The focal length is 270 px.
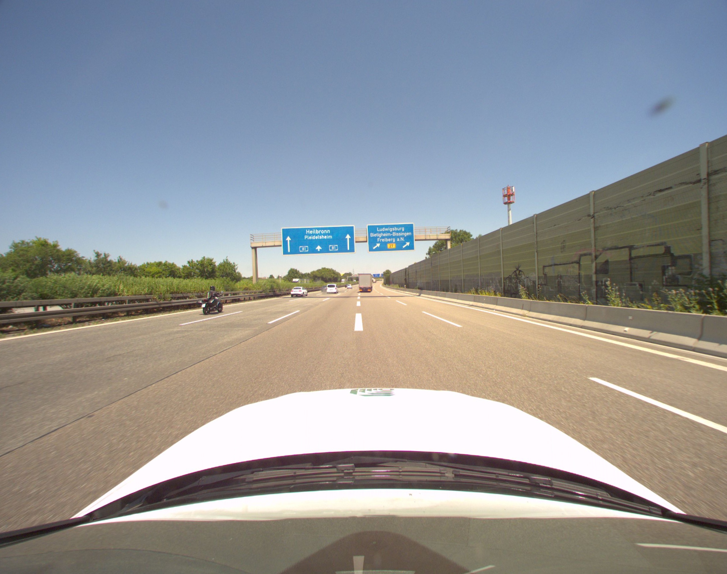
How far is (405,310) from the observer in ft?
56.1

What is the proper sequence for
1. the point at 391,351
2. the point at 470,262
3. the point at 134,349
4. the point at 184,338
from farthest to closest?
the point at 470,262 → the point at 184,338 → the point at 134,349 → the point at 391,351

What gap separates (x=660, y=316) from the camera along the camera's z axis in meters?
7.24

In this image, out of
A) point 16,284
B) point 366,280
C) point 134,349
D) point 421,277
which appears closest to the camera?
point 134,349

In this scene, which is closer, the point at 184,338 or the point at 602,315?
the point at 184,338

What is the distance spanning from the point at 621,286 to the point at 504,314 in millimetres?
4869

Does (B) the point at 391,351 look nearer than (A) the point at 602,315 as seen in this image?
Yes

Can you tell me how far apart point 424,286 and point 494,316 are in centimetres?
3154

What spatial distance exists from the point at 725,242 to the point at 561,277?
670cm

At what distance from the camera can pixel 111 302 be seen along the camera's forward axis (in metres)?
13.8

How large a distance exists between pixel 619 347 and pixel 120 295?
2076cm

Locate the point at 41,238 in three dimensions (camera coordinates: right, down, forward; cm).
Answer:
(-3692, -527, 3075)

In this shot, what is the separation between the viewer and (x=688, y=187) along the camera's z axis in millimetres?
8161

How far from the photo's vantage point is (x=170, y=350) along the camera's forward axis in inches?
260

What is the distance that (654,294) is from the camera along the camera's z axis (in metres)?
9.31

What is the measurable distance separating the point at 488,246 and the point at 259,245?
26.6 meters

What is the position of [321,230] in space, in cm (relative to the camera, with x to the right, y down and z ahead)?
(-587, -679, 3423)

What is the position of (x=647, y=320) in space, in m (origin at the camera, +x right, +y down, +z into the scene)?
(7.77, 0.96, 7.58)

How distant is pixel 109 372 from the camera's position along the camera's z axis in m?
4.78

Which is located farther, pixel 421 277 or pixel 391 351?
pixel 421 277

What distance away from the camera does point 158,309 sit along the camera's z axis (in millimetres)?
17149

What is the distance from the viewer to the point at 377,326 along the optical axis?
10256 millimetres

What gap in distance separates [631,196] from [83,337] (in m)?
19.2
